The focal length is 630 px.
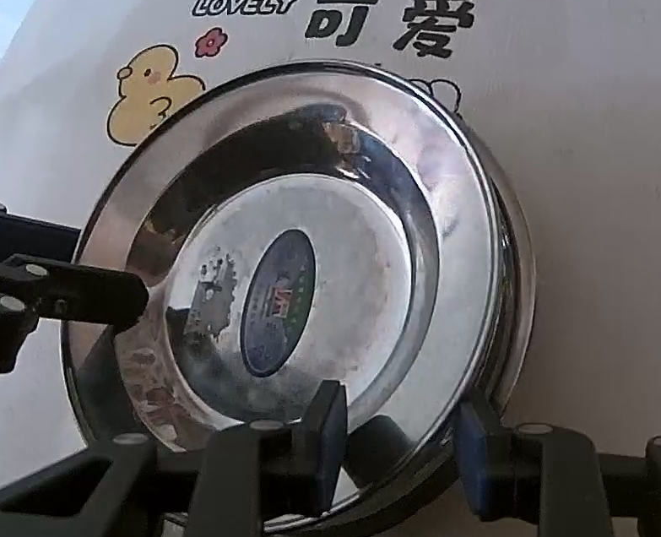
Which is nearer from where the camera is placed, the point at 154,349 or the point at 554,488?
the point at 554,488

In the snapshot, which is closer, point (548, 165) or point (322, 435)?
point (322, 435)

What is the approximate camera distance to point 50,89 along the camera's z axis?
36.0 cm

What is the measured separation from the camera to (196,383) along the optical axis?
19.4 cm

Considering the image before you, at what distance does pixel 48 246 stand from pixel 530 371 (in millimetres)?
176

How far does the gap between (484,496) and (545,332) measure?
0.119m

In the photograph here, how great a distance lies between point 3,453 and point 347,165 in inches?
9.37

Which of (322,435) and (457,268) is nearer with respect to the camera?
(322,435)

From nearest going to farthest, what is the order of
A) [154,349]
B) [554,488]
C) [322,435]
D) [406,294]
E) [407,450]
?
[554,488] < [322,435] < [407,450] < [406,294] < [154,349]

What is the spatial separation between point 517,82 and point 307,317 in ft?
0.426

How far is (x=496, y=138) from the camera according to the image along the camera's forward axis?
231 millimetres

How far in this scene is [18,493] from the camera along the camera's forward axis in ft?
0.241

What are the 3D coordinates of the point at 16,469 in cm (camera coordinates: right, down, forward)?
(-16.2, 10.1, 27.9)

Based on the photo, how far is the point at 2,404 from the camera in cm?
29.6

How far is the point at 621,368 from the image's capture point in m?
0.188

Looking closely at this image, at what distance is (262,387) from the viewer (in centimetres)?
18.5

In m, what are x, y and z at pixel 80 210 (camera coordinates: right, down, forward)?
(-0.132, -0.029, 0.310)

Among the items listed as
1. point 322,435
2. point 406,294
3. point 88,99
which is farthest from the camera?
point 88,99

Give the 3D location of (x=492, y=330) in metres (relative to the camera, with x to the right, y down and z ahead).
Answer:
(0.038, 0.015, 0.143)

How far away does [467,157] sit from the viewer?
0.521 ft

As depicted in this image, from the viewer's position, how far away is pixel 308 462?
97mm

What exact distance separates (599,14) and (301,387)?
0.191 m

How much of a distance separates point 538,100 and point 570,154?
0.027 meters
